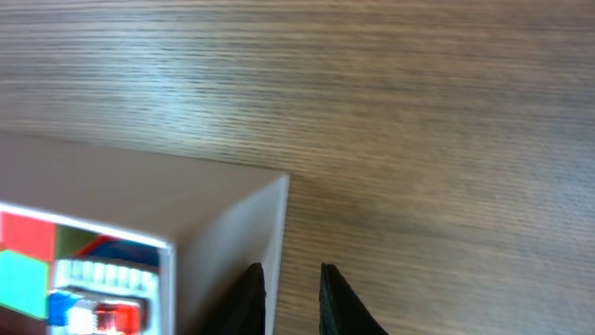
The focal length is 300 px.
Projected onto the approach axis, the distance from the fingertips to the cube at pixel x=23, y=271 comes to 0.012 m.
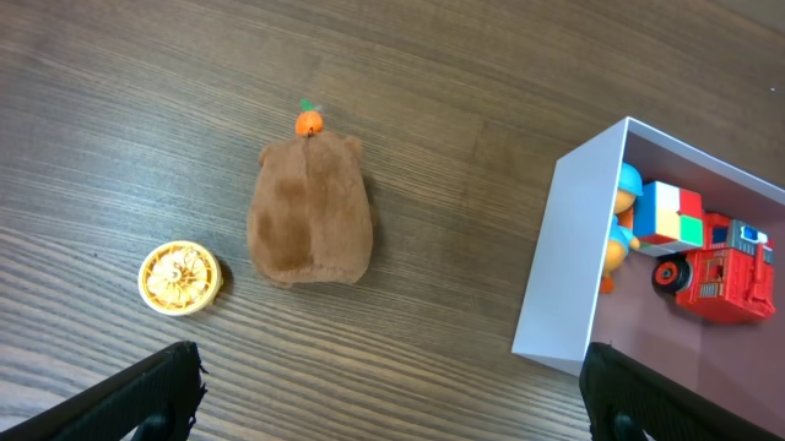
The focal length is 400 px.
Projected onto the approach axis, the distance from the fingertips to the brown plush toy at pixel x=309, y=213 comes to 0.152 m.
